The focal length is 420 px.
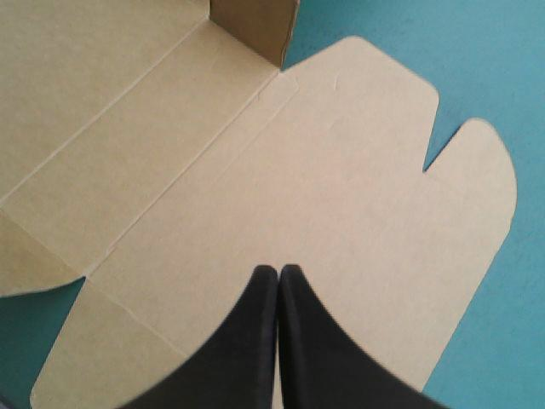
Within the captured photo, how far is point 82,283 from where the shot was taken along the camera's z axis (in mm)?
355

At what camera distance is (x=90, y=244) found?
367 millimetres

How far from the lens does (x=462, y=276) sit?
40.1 cm

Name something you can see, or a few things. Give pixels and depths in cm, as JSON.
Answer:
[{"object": "big rounded lid panel", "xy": [298, 196], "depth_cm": 40.7}]

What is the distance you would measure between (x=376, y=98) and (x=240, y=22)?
16.4 centimetres

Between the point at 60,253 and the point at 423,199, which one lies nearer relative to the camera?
the point at 60,253

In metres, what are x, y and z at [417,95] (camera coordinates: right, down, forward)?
(0.160, -0.098, 0.464)

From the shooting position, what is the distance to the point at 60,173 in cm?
38.5

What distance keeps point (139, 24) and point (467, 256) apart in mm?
409

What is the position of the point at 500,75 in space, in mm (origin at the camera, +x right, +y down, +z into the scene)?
(263, -126, 488)

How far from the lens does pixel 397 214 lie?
41.4 centimetres

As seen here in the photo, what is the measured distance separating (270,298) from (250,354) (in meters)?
0.023

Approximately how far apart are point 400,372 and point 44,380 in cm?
28.9

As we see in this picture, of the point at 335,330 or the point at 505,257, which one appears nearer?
the point at 335,330

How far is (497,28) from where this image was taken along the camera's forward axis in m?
0.511

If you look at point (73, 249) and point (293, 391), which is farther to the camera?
point (73, 249)

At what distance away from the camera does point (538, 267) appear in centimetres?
41.4

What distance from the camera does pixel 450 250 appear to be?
408mm
